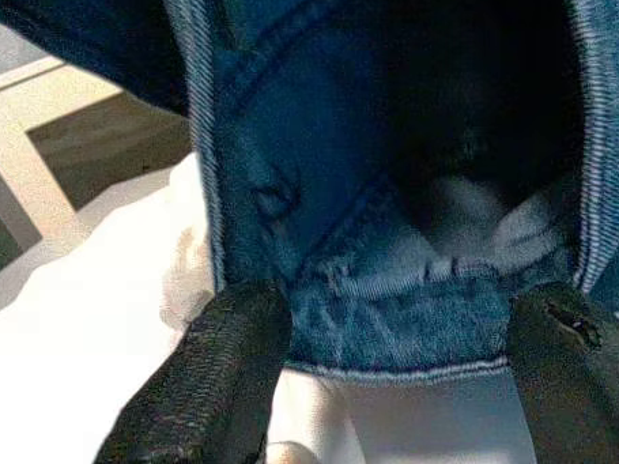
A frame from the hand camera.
Prompt: How far away does the spot at pixel (596, 309) sit from the point where this was shot? Round it. Say it as you would aloud.
Response: eight centimetres

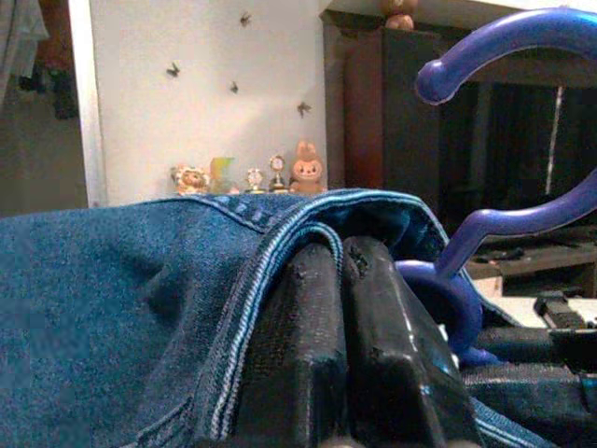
Prompt: How far away does the spot at pixel (16, 283) sit from the point where this was shot? Round it. Say it as you would aloud.
Response: thirteen centimetres

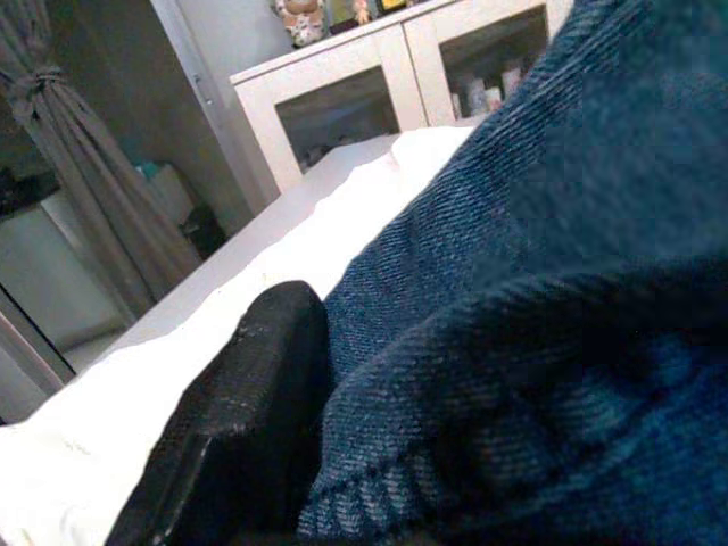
Prompt: How far away does the spot at pixel (398, 273) sit from the point where this was shot? Round it. Say it as you would aloud.
Response: nine centimetres

